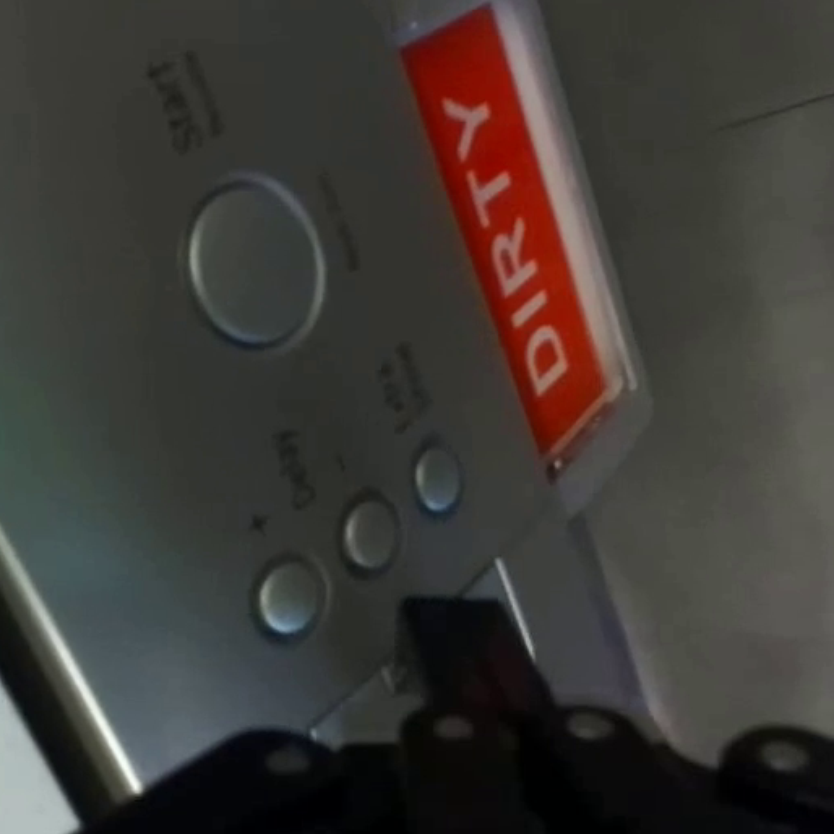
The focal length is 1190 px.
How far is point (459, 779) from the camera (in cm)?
11.5
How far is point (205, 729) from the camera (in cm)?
15.4
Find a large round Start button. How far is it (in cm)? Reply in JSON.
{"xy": [255, 262], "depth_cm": 15.5}
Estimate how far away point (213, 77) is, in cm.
15.0
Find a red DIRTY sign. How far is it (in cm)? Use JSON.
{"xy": [513, 224], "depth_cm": 21.0}
